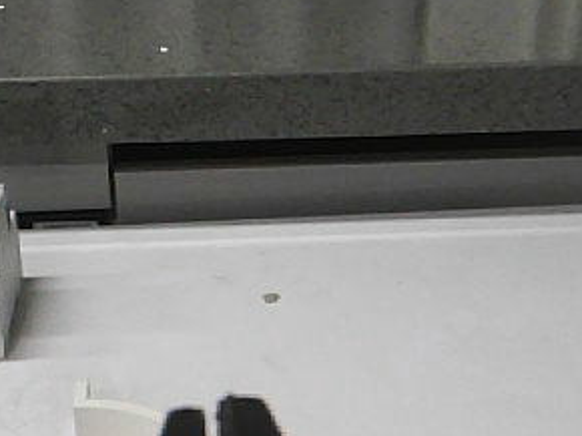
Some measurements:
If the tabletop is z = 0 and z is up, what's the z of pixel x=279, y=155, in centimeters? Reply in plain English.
Measured up from the tabletop, pixel x=279, y=155 is at 3.7cm.
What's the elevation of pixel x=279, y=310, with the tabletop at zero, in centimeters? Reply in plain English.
Measured up from the tabletop, pixel x=279, y=310 is at 0.0cm.
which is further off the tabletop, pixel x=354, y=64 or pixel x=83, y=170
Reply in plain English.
The one that's higher is pixel x=354, y=64.
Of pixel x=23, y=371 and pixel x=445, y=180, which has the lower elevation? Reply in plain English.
The one that's lower is pixel x=23, y=371.
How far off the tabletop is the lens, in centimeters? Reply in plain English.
The lens's height over the tabletop is 26.8cm.
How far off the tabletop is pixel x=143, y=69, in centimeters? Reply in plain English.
Pixel x=143, y=69 is 9.6cm above the tabletop.
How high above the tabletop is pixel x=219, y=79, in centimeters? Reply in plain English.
Pixel x=219, y=79 is 9.4cm above the tabletop.
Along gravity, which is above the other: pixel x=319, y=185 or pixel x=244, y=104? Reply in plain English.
Of pixel x=319, y=185 and pixel x=244, y=104, pixel x=244, y=104 is higher.
